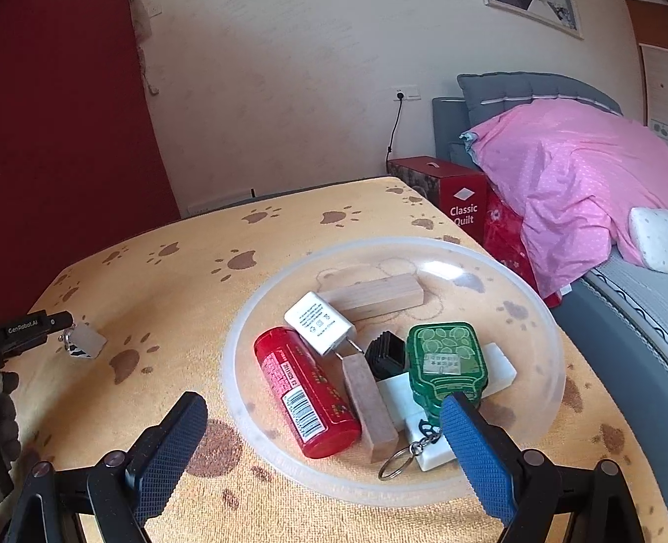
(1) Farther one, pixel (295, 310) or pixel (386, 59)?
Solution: pixel (386, 59)
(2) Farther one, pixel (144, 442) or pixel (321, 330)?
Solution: pixel (321, 330)
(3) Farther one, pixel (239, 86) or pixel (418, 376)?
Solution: pixel (239, 86)
